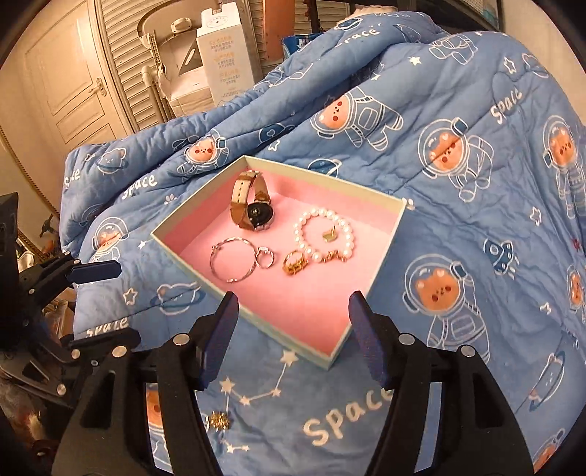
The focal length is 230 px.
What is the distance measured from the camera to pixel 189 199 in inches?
8.67

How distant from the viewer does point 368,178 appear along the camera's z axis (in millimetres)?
265

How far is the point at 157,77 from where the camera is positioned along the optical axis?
2.685ft

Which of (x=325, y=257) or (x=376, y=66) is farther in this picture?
(x=376, y=66)

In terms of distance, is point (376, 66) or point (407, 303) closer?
point (407, 303)

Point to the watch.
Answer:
(253, 212)

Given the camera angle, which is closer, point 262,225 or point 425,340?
point 425,340

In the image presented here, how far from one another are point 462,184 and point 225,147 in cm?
31.6

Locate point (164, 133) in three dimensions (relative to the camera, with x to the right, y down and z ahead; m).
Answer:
(-0.198, -0.159, 0.283)

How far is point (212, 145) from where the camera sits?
298 mm

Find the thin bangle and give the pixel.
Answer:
(231, 260)

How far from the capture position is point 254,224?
238 millimetres

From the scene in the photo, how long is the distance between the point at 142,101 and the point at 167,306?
139.4cm

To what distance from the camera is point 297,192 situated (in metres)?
0.257

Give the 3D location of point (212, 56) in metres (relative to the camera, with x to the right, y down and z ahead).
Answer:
(-0.191, -0.428, 0.385)

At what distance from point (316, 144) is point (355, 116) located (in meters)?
0.066

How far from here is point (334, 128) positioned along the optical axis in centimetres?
25.3

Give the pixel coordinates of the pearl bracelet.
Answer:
(324, 234)

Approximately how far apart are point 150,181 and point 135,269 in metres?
0.141

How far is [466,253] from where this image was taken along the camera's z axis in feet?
0.611
